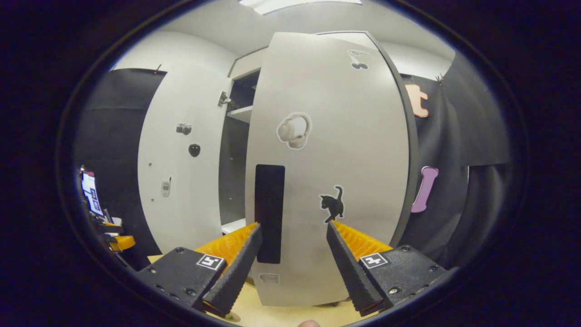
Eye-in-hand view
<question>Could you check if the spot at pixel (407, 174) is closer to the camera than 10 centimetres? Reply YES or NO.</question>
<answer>NO</answer>
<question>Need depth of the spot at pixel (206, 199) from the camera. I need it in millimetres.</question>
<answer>Depth: 384 millimetres.</answer>
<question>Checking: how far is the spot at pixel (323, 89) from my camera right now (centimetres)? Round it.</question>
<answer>Around 21 centimetres.</answer>
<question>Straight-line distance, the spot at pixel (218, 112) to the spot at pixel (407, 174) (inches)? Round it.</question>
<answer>roughly 21 inches</answer>
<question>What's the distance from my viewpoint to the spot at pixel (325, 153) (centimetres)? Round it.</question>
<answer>It's roughly 21 centimetres from the lens.</answer>
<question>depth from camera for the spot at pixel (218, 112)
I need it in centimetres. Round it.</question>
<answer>39 centimetres or so.</answer>
